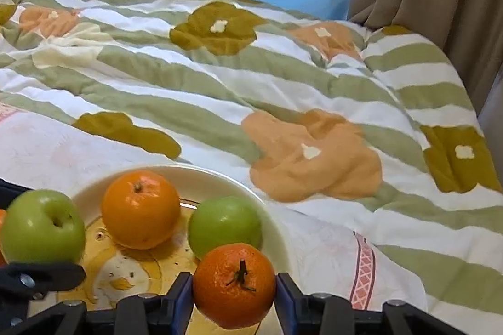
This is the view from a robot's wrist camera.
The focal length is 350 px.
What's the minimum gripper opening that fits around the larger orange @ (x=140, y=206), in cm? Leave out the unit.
6.0

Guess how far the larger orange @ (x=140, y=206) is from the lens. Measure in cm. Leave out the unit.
23.7

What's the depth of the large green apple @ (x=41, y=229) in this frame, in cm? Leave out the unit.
16.1

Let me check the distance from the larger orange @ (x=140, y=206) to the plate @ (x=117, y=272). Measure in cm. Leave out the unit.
5.8

